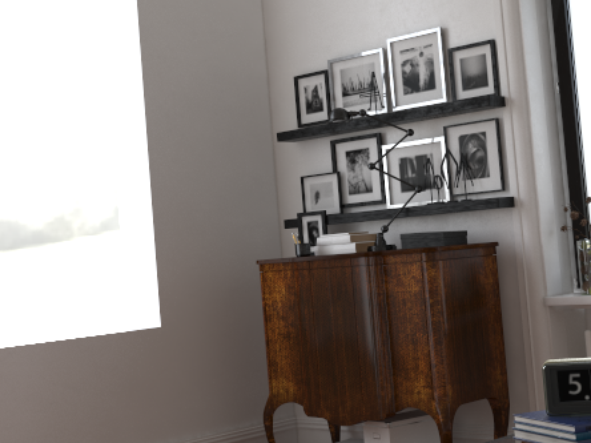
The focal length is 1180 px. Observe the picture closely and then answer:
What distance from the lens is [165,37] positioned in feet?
22.1

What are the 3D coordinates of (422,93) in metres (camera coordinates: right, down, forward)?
(0.70, -0.70, 6.48)

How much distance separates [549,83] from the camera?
6.25 metres

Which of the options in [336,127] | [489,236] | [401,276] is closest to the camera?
[401,276]

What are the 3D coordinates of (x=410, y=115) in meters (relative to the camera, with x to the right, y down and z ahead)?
(0.62, -0.58, 6.37)

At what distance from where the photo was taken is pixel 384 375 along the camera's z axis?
591 cm

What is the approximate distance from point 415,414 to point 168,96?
2.25 m

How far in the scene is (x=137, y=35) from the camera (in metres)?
6.60

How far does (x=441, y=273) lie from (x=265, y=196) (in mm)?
1756

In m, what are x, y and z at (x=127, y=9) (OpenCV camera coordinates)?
(-0.96, -1.20, 6.66)

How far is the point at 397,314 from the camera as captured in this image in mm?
5890

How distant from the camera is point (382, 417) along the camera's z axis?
5.92 metres

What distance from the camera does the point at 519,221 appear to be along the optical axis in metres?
6.10

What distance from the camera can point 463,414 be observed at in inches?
253

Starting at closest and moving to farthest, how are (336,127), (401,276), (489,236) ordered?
1. (401,276)
2. (489,236)
3. (336,127)

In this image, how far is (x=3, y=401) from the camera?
5.79 m

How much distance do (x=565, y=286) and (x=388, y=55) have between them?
1.63 meters

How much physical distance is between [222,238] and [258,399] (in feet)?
3.25

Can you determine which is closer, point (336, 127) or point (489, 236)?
point (489, 236)

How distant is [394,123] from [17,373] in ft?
7.91

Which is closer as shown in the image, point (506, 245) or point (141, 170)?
point (506, 245)

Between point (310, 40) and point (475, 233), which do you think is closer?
point (475, 233)

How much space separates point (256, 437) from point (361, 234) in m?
1.47
